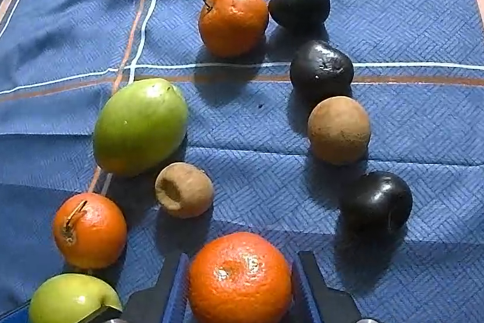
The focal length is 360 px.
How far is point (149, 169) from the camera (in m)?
0.168
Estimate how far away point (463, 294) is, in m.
0.114
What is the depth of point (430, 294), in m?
0.119
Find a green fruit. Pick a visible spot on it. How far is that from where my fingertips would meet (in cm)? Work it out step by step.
Where the fingertips would meet: pixel (239, 268), depth ≈ 12.9 cm
Green fruit: pixel (142, 123), depth ≈ 15.0 cm
Ahead = object depth − fingertip depth = 15.0 − 12.9 = 2.1 cm
Right of the fingertips ≈ -4.2 cm
Down from the fingertips ≈ -5.7 cm
Total distance = √(ahead² + right² + down²) = √(2.1² + (-4.2)² + (-5.7)²) = 7.4 cm
